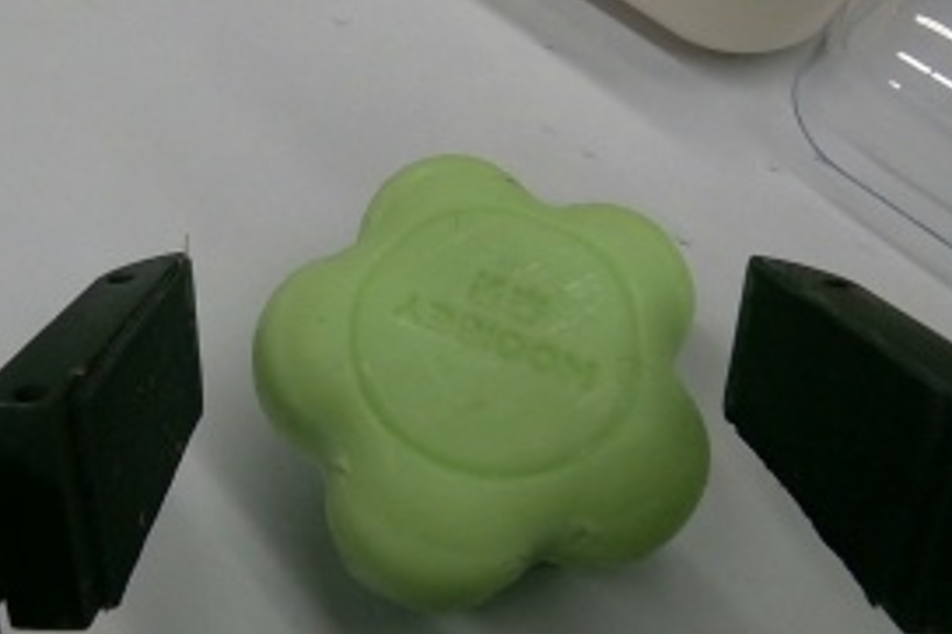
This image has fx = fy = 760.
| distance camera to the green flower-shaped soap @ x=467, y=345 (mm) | 99 |
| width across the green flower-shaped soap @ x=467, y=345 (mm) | 58 |
